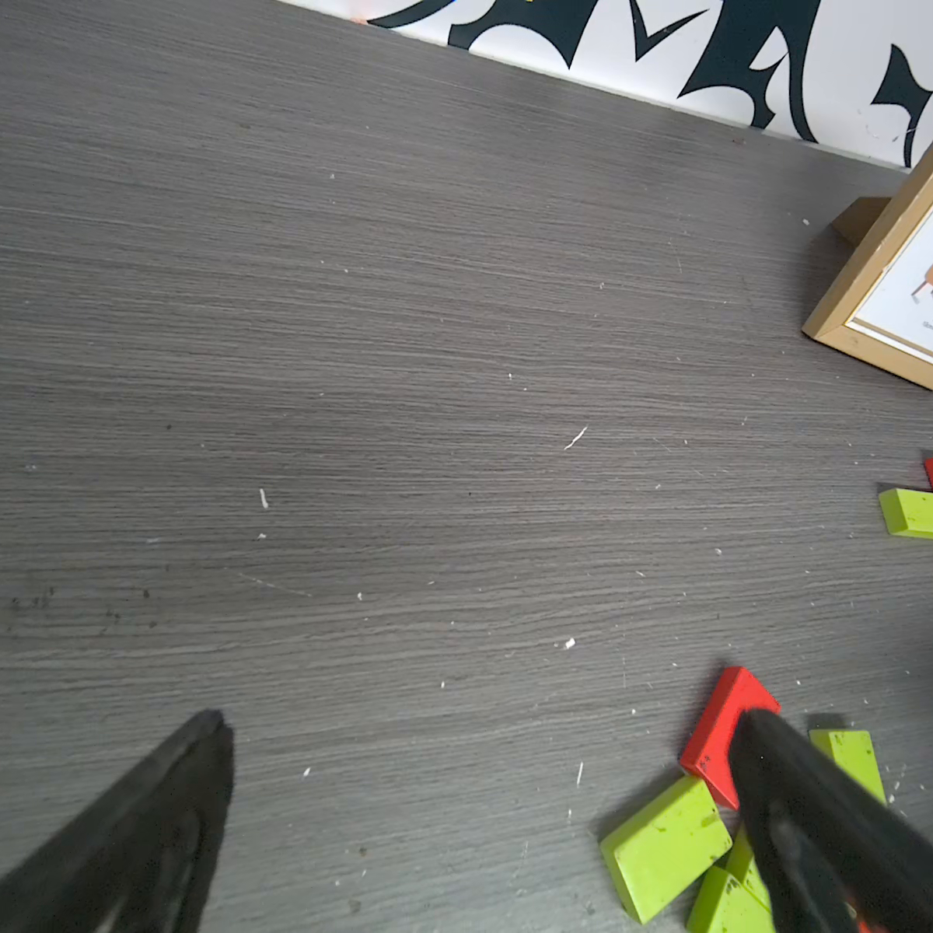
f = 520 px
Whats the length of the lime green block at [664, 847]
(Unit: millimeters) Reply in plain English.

The overall length of the lime green block at [664, 847] works out to 62 mm.

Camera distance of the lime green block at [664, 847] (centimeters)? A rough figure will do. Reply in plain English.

Seen from the camera, the lime green block at [664, 847] lies at a depth of 24 cm.

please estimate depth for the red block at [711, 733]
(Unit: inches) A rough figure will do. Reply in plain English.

In camera coordinates, the red block at [711, 733] has a depth of 11 in.

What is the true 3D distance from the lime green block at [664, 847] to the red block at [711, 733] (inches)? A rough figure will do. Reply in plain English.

The 3D distance between the lime green block at [664, 847] and the red block at [711, 733] comes to 2 in.

